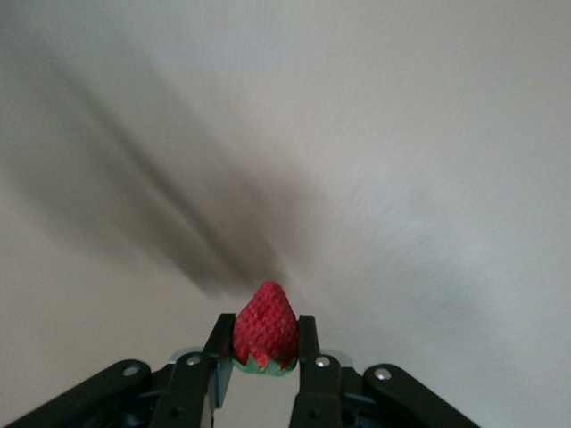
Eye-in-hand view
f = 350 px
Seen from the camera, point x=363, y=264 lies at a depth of 18 centimeters.
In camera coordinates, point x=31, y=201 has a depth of 16 centimeters.
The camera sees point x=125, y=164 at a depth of 16 centimeters.
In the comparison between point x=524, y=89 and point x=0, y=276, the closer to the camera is point x=524, y=89.
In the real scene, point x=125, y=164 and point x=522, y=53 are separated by 18 centimeters, point to point.
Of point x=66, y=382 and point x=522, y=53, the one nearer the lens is point x=522, y=53.
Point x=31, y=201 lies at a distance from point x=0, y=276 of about 5 centimeters.
